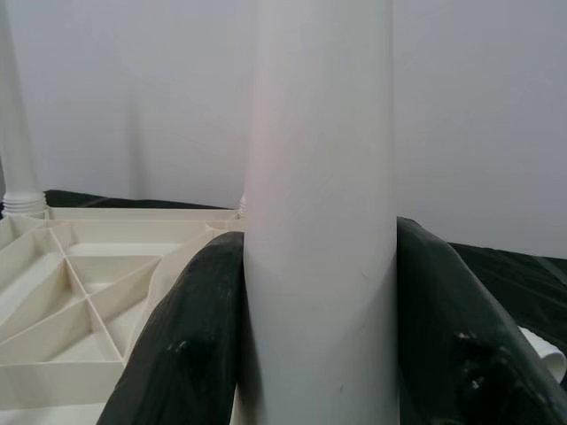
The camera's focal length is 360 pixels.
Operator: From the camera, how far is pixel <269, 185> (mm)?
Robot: 72 millimetres
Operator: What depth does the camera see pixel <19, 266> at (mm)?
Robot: 386 millimetres
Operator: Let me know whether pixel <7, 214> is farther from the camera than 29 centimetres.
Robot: yes
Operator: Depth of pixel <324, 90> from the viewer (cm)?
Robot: 6.9 centimetres
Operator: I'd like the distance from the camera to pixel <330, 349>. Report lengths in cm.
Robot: 6.8 centimetres
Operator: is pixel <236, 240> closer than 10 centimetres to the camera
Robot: yes
